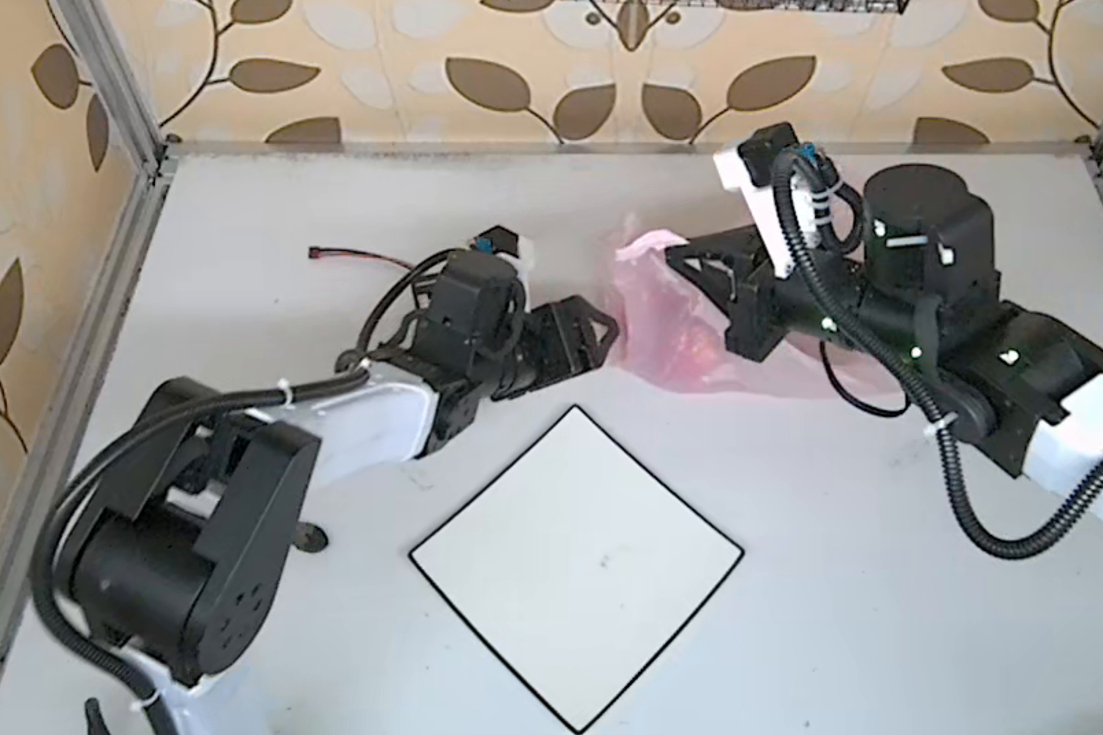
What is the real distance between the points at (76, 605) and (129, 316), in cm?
63.0
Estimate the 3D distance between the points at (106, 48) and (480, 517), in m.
0.681
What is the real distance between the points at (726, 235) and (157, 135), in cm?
84.8
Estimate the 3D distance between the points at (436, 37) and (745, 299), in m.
0.627
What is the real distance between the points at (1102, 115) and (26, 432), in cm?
126.1
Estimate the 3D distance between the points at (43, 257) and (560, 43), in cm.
59.1
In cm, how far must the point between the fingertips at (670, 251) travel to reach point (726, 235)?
5.3
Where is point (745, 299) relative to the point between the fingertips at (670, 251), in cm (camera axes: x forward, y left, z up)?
-9.6, -3.8, -3.0
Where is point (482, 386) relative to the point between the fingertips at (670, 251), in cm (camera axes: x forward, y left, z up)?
2.4, 13.9, -10.1
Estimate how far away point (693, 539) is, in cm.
90.4
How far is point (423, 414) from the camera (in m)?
0.686
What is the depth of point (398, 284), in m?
0.920
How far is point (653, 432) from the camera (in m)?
0.985
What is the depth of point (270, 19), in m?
1.134
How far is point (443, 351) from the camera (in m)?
0.766
